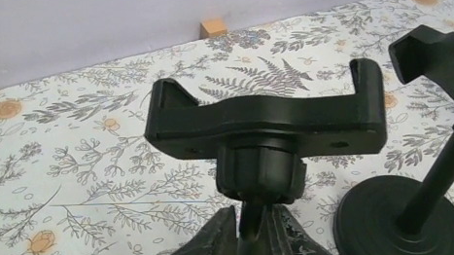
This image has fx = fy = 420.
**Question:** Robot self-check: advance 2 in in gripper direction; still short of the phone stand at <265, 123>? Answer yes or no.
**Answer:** no

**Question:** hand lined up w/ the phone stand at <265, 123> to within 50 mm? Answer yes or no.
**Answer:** yes

